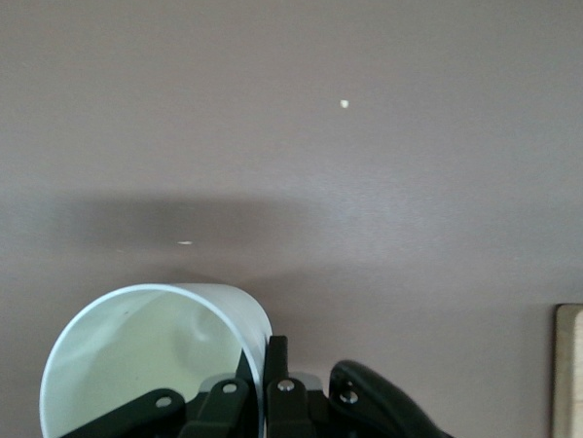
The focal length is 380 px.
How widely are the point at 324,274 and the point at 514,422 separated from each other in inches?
5.76

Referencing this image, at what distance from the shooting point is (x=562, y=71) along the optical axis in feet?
0.76

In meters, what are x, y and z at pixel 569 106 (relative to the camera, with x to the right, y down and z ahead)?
(0.172, -0.069, 0.231)

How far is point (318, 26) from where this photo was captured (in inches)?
8.95

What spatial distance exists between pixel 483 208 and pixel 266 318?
14.6 cm

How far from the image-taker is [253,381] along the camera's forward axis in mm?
128

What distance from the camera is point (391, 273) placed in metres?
0.23

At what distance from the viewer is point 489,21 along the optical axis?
0.755 ft

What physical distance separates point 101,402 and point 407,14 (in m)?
0.26

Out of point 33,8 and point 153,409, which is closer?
point 153,409

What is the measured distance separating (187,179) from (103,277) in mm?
76

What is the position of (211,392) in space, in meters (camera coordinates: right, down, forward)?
(-0.025, 0.054, 0.116)

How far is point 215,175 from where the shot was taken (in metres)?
0.22

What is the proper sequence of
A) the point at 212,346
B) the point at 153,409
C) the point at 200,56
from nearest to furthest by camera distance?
the point at 153,409
the point at 212,346
the point at 200,56

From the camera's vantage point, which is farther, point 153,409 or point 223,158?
point 223,158

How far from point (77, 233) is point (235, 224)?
0.09m

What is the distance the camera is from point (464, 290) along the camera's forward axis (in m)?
0.23

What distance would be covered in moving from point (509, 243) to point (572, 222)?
4.2 centimetres

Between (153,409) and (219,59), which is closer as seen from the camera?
(153,409)

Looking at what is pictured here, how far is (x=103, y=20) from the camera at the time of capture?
0.734 ft

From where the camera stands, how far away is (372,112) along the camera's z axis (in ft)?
0.75

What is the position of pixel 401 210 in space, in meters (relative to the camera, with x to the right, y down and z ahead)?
(0.066, -0.005, 0.227)

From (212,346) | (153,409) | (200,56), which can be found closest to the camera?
(153,409)
